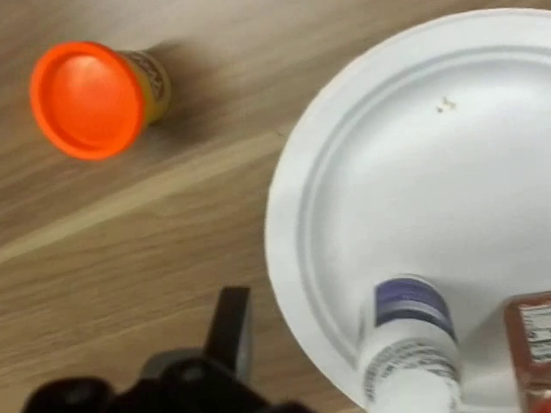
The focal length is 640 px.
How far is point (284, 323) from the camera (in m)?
0.357
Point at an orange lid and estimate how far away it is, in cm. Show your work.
Location: (87, 91)
Endpoints: (87, 42), (87, 159)
Size in the image = 159 - 42 = 117 px
Physical size ≈ 5.0 cm
Distance = focal length × physical size / size in the image = 640 × 5.0 / 117 = 27.4 cm
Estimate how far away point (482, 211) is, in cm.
31.4
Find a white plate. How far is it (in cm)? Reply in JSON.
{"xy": [511, 163], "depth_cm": 30.4}
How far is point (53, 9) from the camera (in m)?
0.324
